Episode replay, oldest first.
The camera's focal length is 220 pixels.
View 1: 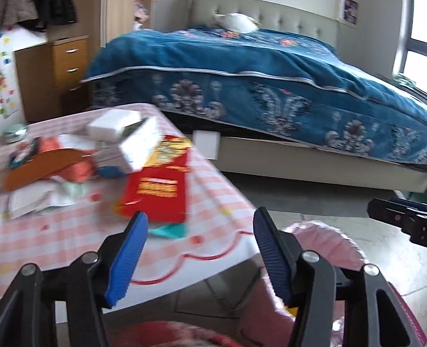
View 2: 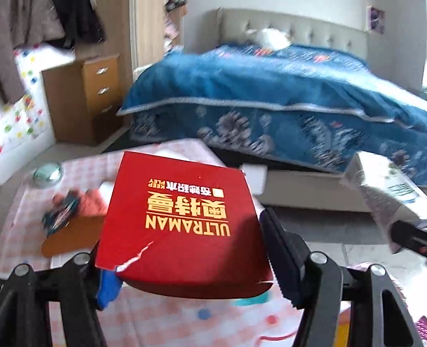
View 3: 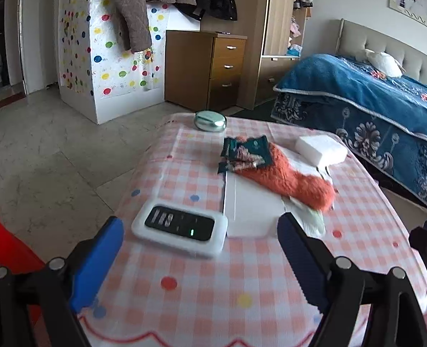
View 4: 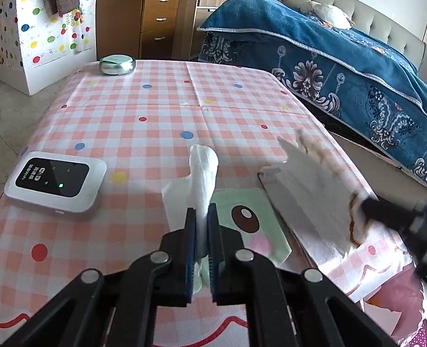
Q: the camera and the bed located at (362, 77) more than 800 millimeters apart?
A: no
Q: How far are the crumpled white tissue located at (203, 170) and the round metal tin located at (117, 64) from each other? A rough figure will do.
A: 311 millimeters
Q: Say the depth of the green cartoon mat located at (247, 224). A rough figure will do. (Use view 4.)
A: 179 millimeters
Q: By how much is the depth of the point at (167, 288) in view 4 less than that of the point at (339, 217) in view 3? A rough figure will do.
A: 212 millimeters
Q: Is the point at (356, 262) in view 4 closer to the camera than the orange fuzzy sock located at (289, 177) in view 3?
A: yes
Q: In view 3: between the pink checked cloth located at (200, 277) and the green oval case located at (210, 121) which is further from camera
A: the green oval case
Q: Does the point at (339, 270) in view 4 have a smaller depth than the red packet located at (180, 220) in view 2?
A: no
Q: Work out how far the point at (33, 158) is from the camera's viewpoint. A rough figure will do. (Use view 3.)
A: 960 millimeters
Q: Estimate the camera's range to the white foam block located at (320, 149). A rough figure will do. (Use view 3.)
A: 368 millimeters
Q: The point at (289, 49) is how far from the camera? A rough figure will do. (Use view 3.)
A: 2120 millimeters
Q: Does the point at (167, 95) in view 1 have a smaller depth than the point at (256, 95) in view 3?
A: yes
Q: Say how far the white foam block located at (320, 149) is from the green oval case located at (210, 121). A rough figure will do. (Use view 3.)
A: 221 millimeters
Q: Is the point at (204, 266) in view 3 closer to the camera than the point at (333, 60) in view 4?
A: yes
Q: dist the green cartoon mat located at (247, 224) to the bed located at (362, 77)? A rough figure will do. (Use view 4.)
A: 561 millimeters
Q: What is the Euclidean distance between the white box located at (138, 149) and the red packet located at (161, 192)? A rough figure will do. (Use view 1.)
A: 69 millimeters
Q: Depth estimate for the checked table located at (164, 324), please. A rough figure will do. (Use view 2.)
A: 185 millimeters
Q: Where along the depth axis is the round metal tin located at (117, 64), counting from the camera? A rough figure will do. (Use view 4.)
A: 319 millimeters
